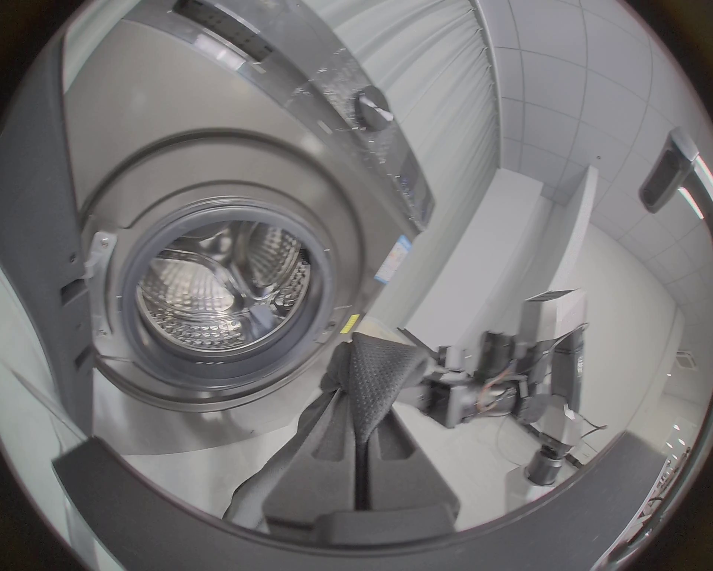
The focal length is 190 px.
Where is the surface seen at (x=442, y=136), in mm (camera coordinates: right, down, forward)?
(600, -1040, 1068)

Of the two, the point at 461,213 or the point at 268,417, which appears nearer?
the point at 268,417

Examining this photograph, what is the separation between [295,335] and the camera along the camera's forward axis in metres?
0.381

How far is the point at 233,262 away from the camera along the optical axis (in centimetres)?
46.8

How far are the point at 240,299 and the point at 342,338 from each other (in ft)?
1.157

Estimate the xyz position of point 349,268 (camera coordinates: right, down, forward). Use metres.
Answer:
(-0.013, -0.030, 0.354)

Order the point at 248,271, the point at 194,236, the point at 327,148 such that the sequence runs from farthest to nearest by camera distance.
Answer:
the point at 248,271, the point at 194,236, the point at 327,148

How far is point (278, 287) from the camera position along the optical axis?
2.037 ft

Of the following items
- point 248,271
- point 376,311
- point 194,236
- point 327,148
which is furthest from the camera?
point 376,311

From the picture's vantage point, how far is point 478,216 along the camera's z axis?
7.331 feet

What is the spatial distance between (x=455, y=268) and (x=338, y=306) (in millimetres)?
2341

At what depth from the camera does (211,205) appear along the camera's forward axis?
15.6 centimetres

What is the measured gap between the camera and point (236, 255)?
0.462 meters

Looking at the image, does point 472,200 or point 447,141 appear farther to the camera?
point 472,200

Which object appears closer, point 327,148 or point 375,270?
point 327,148

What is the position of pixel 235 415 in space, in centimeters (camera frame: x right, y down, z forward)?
(-26.8, 28.8, 33.3)

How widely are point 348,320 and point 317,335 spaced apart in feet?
0.262

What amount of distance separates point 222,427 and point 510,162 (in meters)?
3.578

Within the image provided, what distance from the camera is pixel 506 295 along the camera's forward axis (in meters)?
2.054

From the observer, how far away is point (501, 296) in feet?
6.832

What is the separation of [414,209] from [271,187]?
268mm

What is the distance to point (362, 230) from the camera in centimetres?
31.2

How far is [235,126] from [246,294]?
20.15 inches
